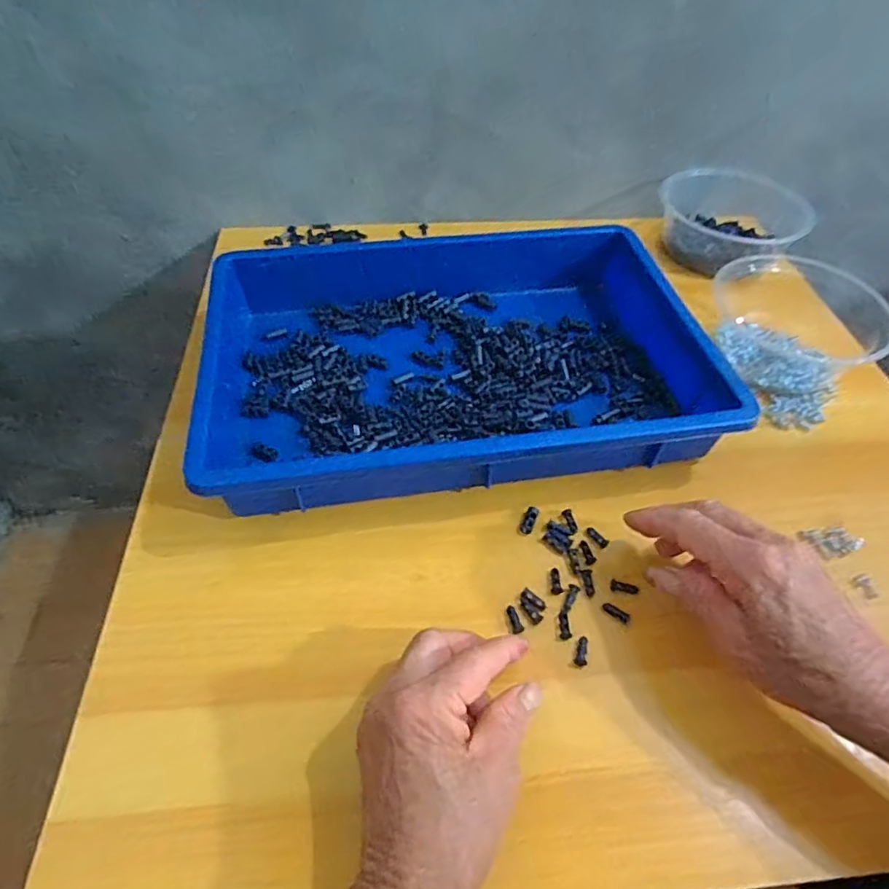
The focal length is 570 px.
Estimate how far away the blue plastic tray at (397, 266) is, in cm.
45.3
